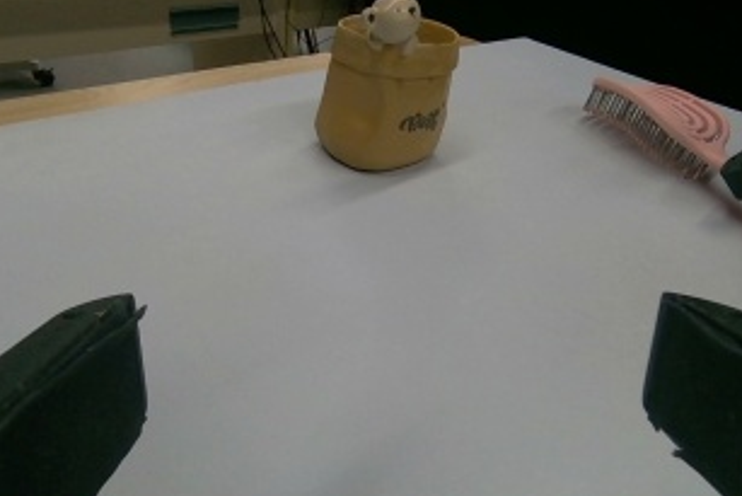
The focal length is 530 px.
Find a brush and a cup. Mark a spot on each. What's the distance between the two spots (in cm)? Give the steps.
Brush: at (661, 122), depth ≈ 38.1 cm
Cup: at (385, 93), depth ≈ 29.9 cm
Difference in the image plane ≈ 21.0 cm
Depth difference = 38.1 - 29.9 = 8.2 cm
Total distance = sqrt(difference in the image plane^2 + depth difference^2) = sqrt(21.0^2 + 8.2^2) = 22.5 cm
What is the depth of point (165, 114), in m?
0.372
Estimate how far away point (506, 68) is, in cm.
55.2
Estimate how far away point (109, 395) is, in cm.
7.7
